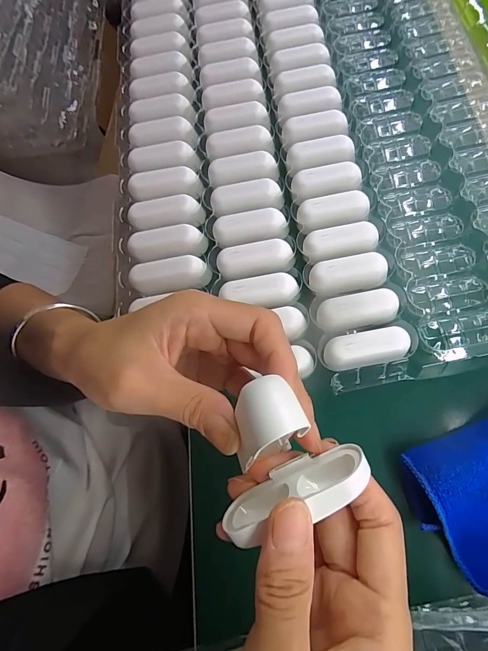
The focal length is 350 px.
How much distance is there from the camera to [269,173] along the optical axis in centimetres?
30.4

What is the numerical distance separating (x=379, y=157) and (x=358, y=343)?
0.194 meters

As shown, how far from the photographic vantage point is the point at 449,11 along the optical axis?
317mm

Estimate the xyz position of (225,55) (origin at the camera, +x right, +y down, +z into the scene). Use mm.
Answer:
(-14, -289, 351)

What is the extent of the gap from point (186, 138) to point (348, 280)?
21.5 cm

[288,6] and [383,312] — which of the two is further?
[288,6]

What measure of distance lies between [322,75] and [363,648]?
16.13 inches

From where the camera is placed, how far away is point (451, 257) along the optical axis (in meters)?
0.262

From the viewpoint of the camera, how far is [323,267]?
263 millimetres

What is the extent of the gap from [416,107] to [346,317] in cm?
24.5

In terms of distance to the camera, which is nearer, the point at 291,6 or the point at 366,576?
the point at 366,576

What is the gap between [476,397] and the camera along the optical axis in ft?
0.785

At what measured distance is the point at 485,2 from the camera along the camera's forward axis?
29.3 cm

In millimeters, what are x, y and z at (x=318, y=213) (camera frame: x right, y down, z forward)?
(67, -97, 278)

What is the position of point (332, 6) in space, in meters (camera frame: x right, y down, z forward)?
(0.106, -0.374, 0.357)

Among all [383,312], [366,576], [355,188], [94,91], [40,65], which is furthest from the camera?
[94,91]

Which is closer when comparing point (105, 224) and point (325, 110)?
point (325, 110)

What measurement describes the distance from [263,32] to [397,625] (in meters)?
0.489

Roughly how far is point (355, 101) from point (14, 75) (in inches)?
26.57

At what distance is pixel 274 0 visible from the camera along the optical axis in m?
0.360

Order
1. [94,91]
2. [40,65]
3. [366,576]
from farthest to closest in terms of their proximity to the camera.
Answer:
[94,91]
[40,65]
[366,576]

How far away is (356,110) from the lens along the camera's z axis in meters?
0.317

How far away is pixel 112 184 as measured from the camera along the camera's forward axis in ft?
2.700
